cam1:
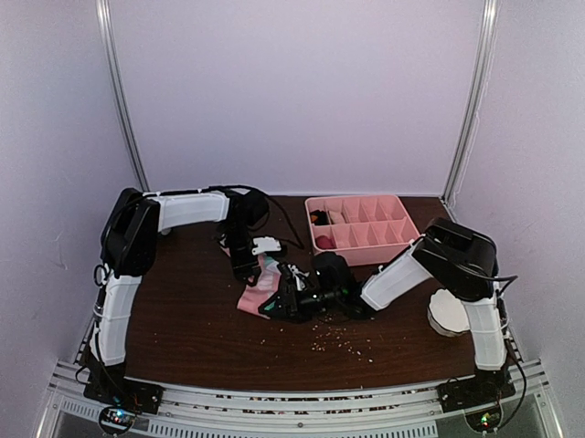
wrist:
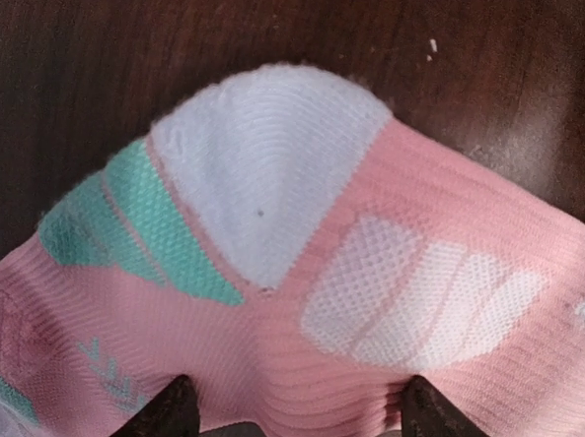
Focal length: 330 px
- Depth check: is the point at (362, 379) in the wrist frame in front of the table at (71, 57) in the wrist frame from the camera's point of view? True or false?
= false
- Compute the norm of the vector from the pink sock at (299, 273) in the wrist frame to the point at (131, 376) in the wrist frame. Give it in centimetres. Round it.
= 7
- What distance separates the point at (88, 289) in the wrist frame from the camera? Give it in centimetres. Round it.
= 9
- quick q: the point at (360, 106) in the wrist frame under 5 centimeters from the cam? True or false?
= false
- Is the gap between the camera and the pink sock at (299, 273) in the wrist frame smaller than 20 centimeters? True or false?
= true
